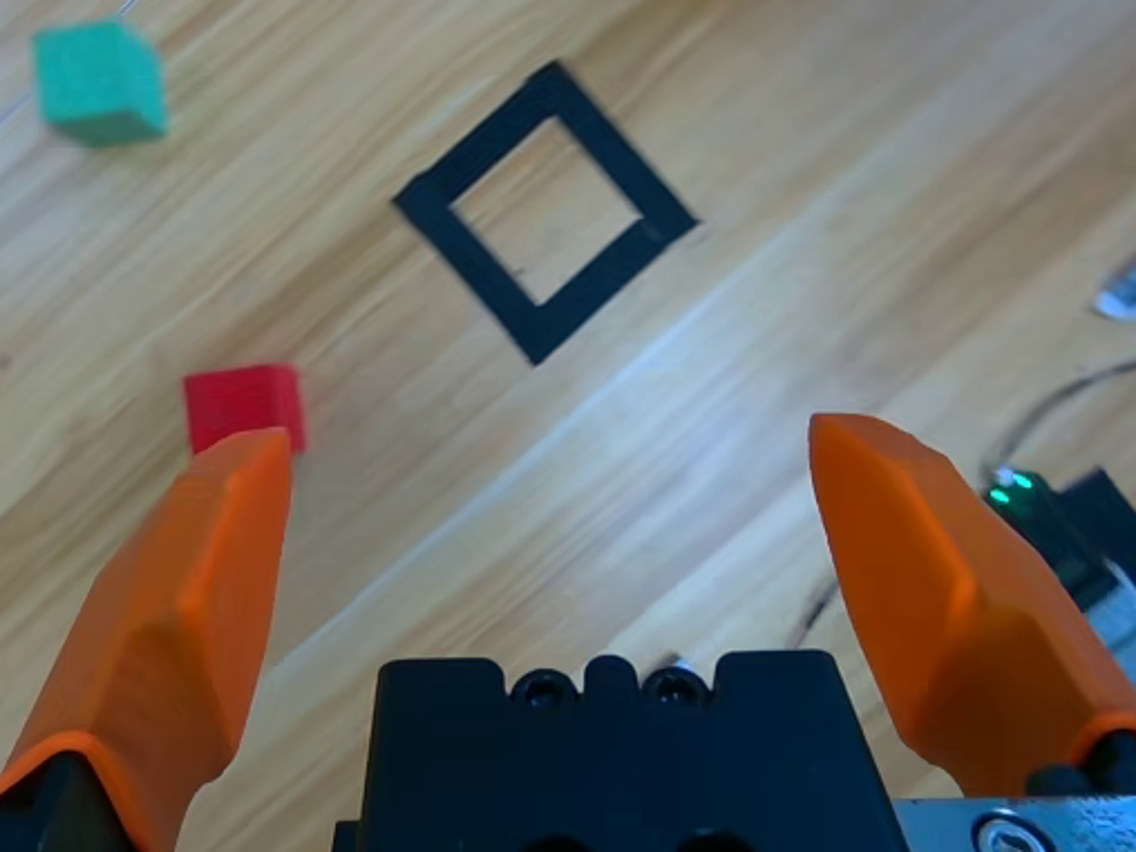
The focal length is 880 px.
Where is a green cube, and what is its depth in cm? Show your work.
Location: (99, 72)
Edges: (93, 24), (108, 144)
Apparent size = √((108 - 93)² + (144 - 24)²) = 121 px
Real size ≈ 5.1 cm
Depth = focal length · real size / apparent size = 880 · 5.1 / 121 = 37.1 cm
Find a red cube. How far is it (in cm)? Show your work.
Location: (242, 399)
Edges: (188, 419), (301, 406)
Apparent size = √((301 - 188)² + (419 - 406)²) = 114 px
Real size ≈ 4.8 cm
Depth = focal length · real size / apparent size = 880 · 4.8 / 114 = 37.1 cm
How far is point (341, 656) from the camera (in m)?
0.408
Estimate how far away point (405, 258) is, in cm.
40.3
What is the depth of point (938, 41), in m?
0.393
